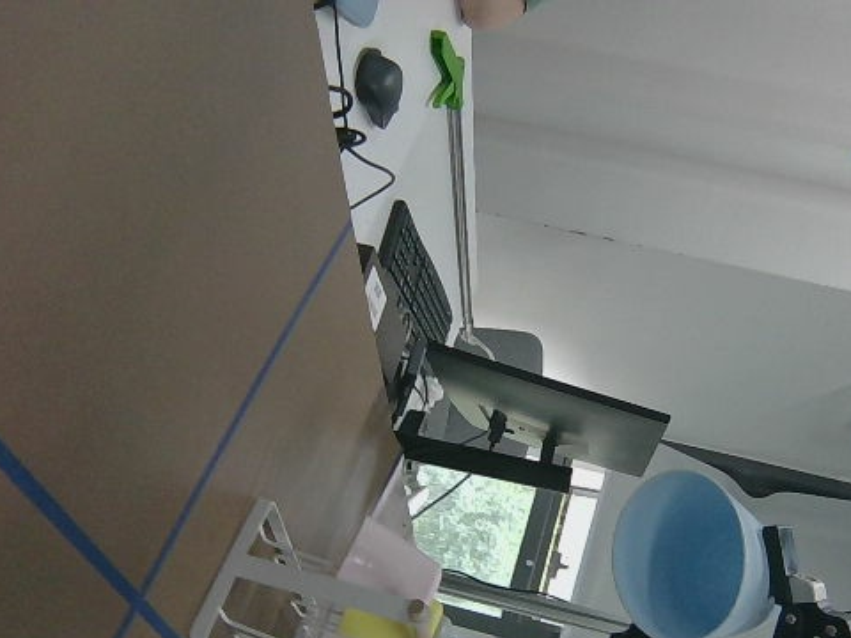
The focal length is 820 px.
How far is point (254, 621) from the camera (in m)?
0.769
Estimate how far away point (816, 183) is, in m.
2.436
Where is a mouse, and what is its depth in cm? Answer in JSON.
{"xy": [378, 87], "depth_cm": 97.6}
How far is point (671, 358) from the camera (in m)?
2.714
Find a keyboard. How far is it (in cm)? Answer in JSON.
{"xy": [401, 252], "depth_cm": 122.0}
